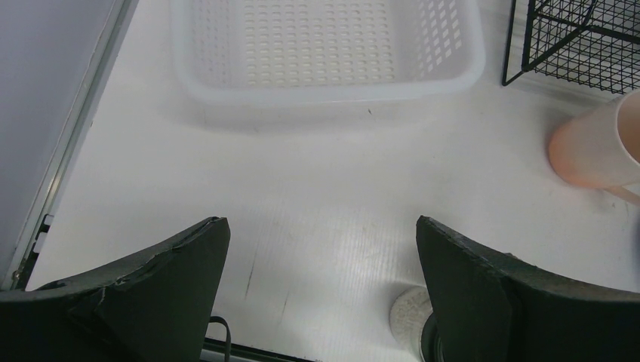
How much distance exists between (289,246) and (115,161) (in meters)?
0.206

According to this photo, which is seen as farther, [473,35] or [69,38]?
[69,38]

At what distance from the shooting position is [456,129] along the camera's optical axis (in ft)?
1.246

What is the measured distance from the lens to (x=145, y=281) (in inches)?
3.22

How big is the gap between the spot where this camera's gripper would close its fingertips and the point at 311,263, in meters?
0.201

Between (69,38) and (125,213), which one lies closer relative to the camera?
(125,213)

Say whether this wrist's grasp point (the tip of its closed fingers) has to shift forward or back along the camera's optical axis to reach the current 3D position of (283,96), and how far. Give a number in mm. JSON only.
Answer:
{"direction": "forward", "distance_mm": 109}

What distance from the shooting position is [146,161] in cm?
34.7

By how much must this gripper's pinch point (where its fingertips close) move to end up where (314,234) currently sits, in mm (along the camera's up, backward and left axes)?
(-35, -196, 9)

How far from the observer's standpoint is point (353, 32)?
388mm

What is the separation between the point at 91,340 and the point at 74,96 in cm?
42.8

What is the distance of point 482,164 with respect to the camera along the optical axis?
1.227ft

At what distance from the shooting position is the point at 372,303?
1.103 ft

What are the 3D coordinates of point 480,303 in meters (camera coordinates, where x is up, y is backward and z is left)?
(-0.032, -0.088, -0.042)

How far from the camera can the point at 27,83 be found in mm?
370

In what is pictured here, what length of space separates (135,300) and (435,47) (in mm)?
341

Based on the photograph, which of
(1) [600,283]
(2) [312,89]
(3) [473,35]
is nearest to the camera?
(2) [312,89]

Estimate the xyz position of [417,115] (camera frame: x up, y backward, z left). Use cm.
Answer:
(7.9, -38.0, -10.8)

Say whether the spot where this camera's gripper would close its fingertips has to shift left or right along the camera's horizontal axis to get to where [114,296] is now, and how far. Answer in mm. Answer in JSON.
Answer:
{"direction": "left", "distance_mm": 44}

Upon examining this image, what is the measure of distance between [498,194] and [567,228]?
0.288 ft

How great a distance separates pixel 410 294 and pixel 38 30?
1.692 ft

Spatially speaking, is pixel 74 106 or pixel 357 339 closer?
pixel 357 339

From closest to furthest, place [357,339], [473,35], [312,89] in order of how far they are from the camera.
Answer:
[312,89]
[473,35]
[357,339]

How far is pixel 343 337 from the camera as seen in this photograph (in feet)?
1.077

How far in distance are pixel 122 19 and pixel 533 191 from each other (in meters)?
0.533

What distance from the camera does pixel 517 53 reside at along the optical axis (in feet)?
1.327

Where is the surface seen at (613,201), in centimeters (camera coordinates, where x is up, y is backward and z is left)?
(-2.1, -37.8, -33.9)
